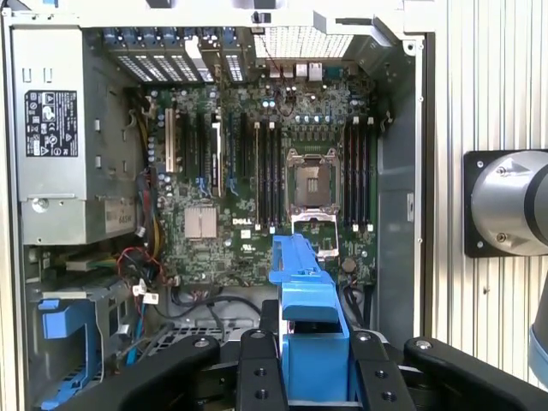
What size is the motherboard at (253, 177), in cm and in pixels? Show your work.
True size ≈ 30.6 cm
Opposite edges: (157, 180), (375, 174)
Size in the image = √((375 − 157)² + (180 − 174)²) = 218 px
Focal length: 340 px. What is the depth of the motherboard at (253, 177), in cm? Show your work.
Depth = focal length × true size / size in the image = 340 × 30.6 / 218 = 47.7 cm
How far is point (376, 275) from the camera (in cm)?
48.8
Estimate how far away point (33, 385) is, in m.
0.354
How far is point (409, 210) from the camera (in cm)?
37.2
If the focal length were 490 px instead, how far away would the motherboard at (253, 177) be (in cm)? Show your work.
Depth = focal length × true size / size in the image = 490 × 30.6 / 218 = 68.8 cm
